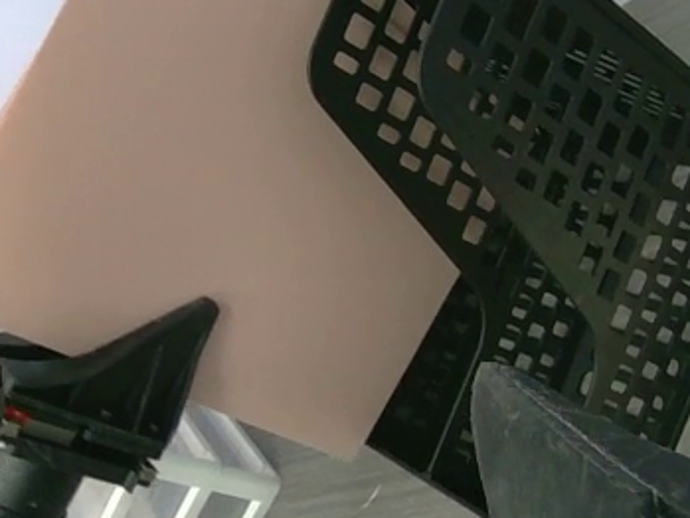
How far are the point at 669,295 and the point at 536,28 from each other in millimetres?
175

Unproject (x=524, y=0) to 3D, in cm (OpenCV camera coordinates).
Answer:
(7.5, -10.9, 37.7)

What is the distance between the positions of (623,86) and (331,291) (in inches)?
7.18

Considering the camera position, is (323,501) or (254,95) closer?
(254,95)

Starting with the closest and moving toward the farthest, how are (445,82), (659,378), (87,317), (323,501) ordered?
(445,82), (87,317), (659,378), (323,501)

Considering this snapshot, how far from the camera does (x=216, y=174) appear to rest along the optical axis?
421 mm

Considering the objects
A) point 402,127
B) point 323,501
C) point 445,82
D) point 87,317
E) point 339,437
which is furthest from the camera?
point 323,501

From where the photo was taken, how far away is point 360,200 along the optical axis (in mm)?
476

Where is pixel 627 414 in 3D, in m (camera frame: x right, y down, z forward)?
(0.151, 0.084, 0.480)

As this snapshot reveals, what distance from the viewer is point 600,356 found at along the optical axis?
454 millimetres

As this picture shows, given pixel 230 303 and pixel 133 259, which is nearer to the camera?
pixel 133 259

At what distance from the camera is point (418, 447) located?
543 millimetres

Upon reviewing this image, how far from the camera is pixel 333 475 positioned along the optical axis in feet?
2.339

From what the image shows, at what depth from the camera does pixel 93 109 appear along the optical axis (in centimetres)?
38.0

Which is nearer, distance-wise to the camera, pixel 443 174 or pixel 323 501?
pixel 443 174

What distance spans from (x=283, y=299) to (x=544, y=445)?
355mm

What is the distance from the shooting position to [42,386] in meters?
0.381

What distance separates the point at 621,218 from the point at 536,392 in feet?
1.087

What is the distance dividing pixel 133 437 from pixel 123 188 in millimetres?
125

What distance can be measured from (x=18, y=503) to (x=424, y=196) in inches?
10.17

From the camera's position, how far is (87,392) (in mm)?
400

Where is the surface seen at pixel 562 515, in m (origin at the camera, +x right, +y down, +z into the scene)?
(0.027, 0.032, 0.109)

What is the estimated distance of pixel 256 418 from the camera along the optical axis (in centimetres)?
48.3
